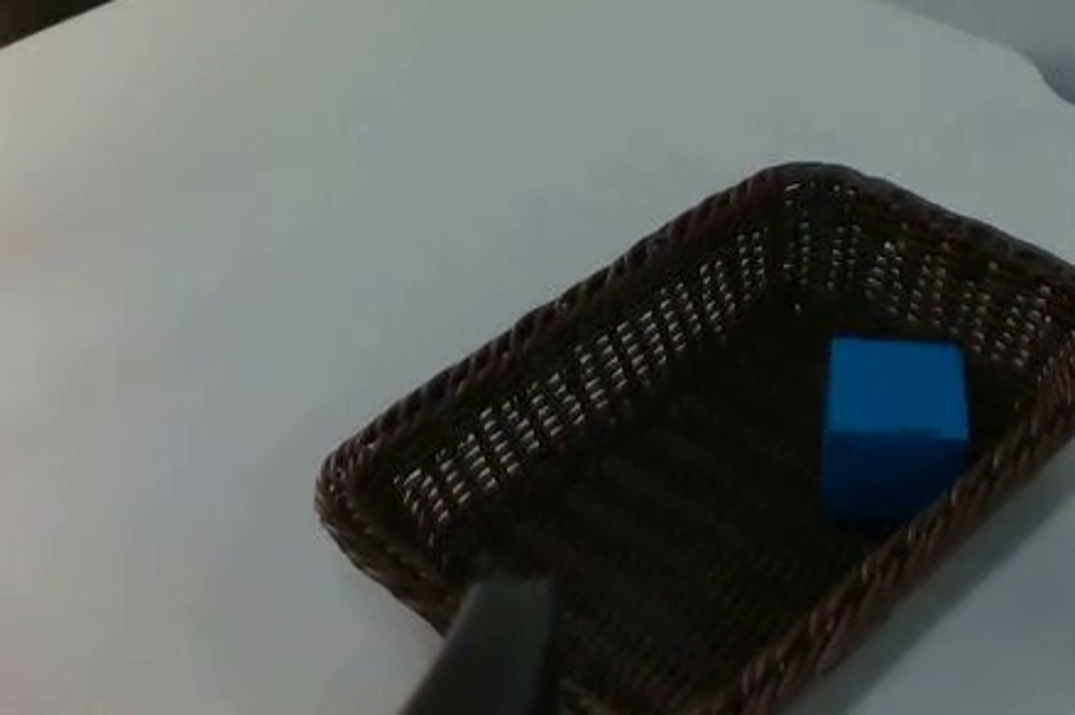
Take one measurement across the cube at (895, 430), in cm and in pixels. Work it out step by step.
Physical size ≈ 5.3 cm
Opposite edges: (822, 428), (972, 434)
Apparent size = sqrt((972 - 822)^2 + (434 - 428)^2) = 150 px
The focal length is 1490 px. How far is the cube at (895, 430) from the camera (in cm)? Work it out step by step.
Distance from the camera = focal length * physical size / apparent size = 1490 * 5.3 / 150 = 52.6 cm
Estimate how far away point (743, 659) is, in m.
0.54
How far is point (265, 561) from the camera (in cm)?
59.6
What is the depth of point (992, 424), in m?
0.62
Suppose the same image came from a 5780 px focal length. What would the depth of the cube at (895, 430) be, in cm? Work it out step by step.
Distance from the camera = focal length * physical size / apparent size = 5780 * 5.3 / 150 = 204.2 cm
